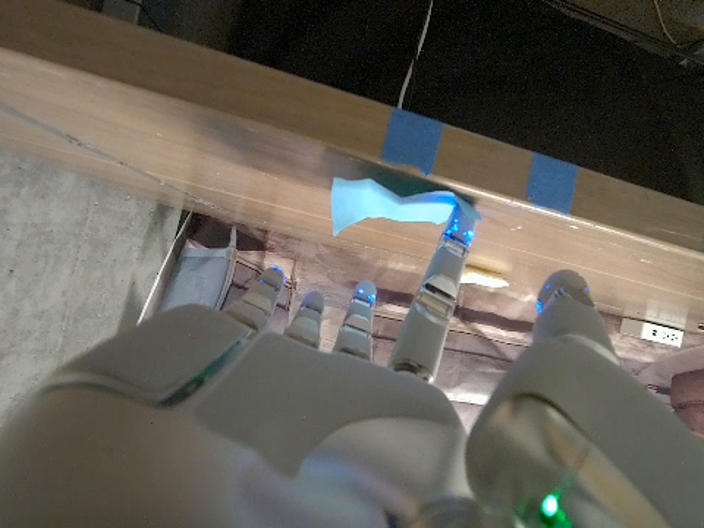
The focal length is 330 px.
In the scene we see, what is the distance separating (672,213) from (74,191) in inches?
30.90

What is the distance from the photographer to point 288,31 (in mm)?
723

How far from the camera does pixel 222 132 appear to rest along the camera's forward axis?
6.32 inches

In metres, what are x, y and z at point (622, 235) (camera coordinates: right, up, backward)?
(0.134, 0.013, -0.150)

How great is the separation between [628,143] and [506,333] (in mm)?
594

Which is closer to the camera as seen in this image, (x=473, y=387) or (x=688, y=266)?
(x=688, y=266)

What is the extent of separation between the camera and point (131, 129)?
0.646ft

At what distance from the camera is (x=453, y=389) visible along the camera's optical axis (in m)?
0.83

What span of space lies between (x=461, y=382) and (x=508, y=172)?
2.603 feet

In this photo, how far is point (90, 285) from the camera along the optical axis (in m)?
0.69

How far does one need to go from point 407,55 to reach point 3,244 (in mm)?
773

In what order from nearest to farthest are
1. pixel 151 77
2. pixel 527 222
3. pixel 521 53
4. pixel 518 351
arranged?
pixel 151 77
pixel 527 222
pixel 521 53
pixel 518 351

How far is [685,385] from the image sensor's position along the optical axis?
2.905ft

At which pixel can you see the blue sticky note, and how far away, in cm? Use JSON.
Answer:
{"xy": [386, 201], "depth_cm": 16.6}

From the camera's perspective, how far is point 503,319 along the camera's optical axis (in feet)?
2.92

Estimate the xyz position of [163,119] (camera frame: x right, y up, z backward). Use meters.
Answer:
(-0.089, 0.063, -0.167)

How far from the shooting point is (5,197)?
49.4cm

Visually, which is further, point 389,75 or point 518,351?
point 518,351
